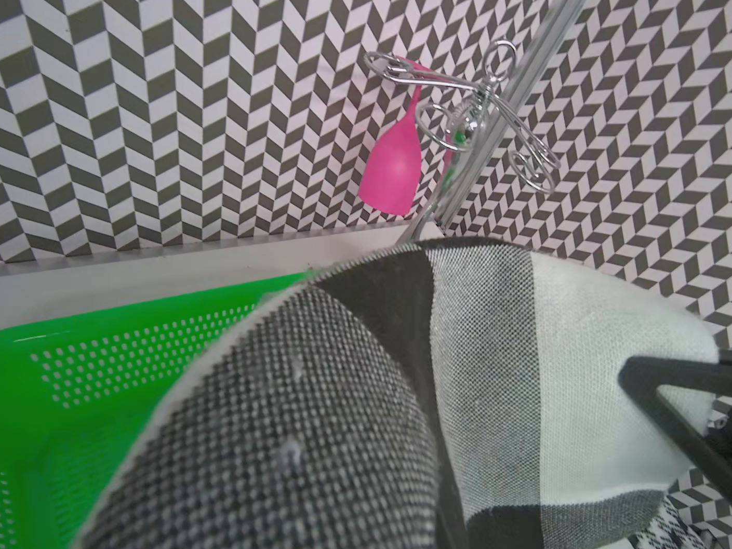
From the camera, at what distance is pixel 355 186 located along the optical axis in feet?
2.107

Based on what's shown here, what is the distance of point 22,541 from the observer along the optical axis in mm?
243

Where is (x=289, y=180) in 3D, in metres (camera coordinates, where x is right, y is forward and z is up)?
(-0.119, 0.550, 0.136)

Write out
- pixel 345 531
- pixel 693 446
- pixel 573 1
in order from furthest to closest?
pixel 573 1 → pixel 693 446 → pixel 345 531

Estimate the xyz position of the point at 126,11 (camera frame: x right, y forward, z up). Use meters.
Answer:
(-0.209, 0.313, 0.214)

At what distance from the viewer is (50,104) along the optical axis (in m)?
0.329

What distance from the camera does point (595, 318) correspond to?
0.179 metres

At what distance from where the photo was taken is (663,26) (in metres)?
0.512

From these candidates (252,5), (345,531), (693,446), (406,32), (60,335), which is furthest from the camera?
(406,32)

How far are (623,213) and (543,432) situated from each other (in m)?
0.552

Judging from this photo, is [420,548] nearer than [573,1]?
Yes

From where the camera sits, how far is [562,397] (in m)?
0.180

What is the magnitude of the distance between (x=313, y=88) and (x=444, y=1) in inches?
8.11

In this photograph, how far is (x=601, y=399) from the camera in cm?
17.9

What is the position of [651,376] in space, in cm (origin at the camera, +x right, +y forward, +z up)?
(13.8, 16.8, -4.7)

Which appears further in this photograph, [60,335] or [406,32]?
[406,32]

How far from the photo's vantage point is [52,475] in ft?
0.934

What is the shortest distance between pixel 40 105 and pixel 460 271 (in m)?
0.404

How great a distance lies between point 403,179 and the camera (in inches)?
20.83

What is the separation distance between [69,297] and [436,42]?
56.8 centimetres

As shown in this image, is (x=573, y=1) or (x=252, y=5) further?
(x=573, y=1)

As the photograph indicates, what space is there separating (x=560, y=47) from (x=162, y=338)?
73.0 cm

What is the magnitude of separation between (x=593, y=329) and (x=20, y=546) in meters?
0.401
